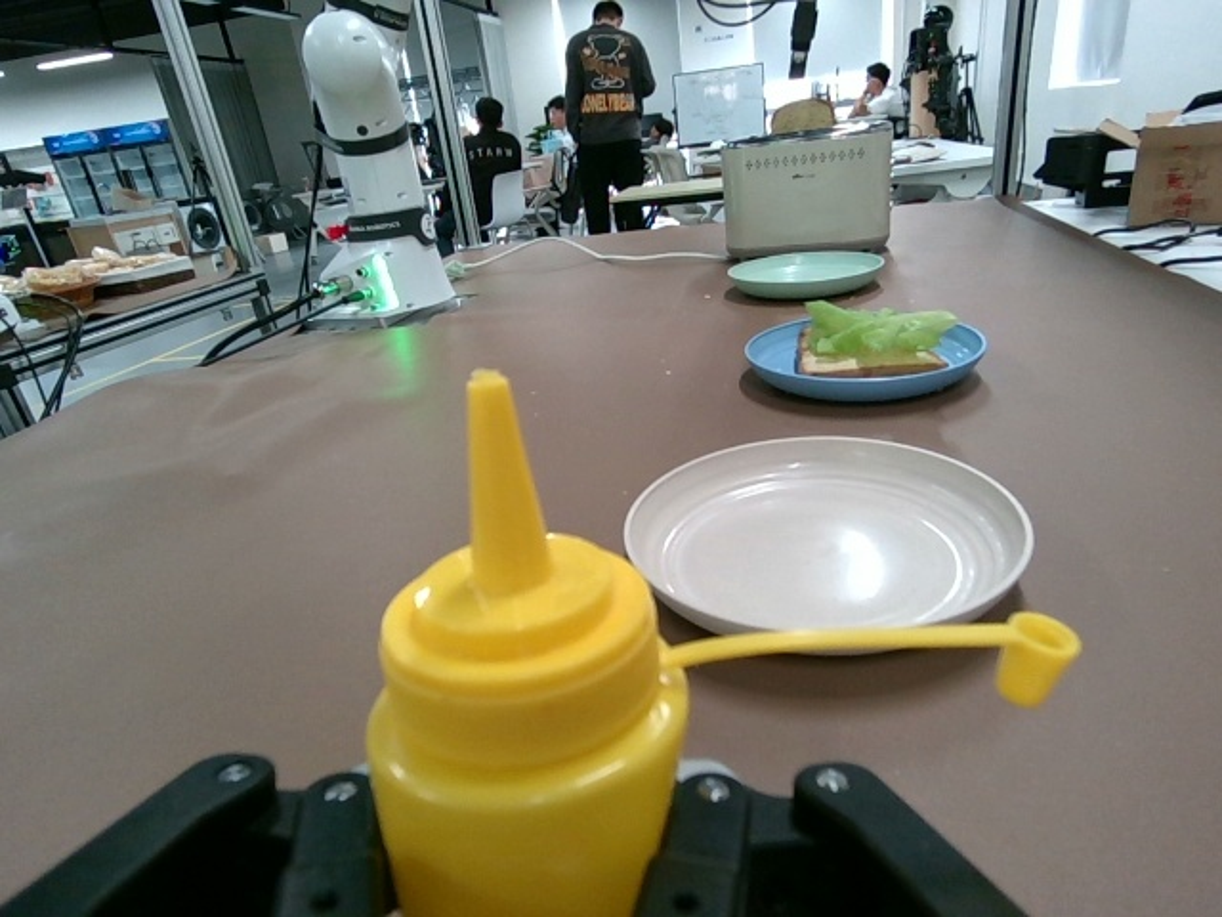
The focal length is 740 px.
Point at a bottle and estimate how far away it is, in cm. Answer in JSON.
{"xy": [527, 721], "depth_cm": 8.8}
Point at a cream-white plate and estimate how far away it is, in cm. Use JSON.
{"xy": [804, 533], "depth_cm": 40.3}
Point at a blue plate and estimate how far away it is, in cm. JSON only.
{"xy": [774, 348], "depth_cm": 67.9}
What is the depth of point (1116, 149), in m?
1.258
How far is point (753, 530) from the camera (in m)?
0.414
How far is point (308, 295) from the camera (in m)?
1.082
